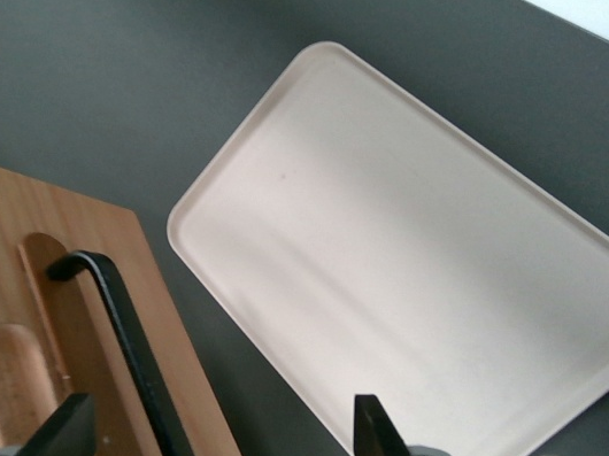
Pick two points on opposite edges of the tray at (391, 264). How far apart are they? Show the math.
Physical size ≈ 37.7 cm
Edges: (227, 142), (570, 419)
Apparent size = √((570 - 227)² + (419 - 142)²) = 441 px
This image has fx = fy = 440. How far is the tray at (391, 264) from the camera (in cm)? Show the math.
Depth = focal length · physical size / apparent size = 440 · 37.7 / 441 = 37.6 cm
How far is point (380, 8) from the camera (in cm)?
41.0
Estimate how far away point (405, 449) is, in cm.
10.6
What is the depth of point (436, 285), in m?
0.374
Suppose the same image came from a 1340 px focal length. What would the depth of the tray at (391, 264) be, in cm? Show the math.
Depth = focal length · physical size / apparent size = 1340 · 37.7 / 441 = 114.6 cm
